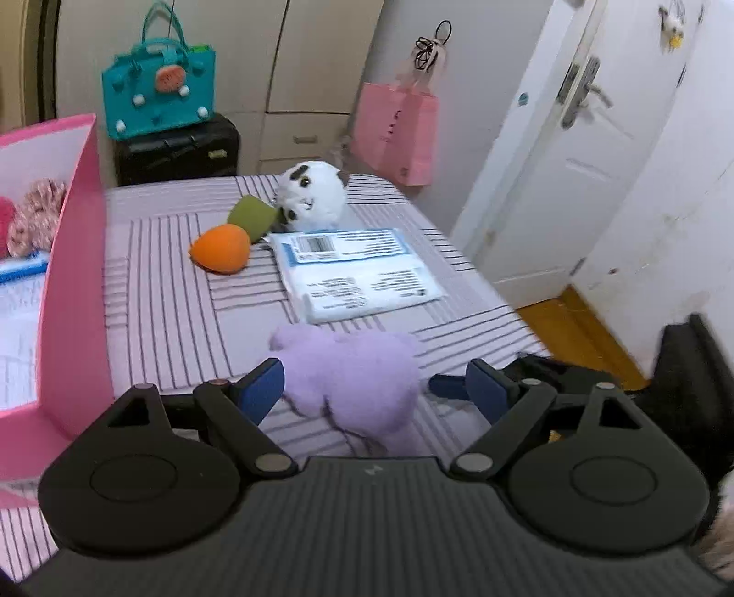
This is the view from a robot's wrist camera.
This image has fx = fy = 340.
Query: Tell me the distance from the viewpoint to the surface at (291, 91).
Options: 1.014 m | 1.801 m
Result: 1.014 m
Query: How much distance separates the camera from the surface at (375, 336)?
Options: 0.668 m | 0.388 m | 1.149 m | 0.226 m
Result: 0.226 m
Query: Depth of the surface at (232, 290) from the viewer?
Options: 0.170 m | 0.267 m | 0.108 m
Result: 0.267 m
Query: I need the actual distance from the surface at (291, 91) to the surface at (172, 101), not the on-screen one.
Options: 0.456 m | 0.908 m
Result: 0.456 m
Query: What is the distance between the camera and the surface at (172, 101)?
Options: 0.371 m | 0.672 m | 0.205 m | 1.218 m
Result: 0.672 m
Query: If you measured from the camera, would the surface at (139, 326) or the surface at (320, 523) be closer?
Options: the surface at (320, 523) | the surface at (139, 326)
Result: the surface at (320, 523)
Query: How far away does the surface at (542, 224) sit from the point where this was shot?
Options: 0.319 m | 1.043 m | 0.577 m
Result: 1.043 m
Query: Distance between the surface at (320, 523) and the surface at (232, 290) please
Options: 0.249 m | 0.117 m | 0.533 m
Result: 0.249 m
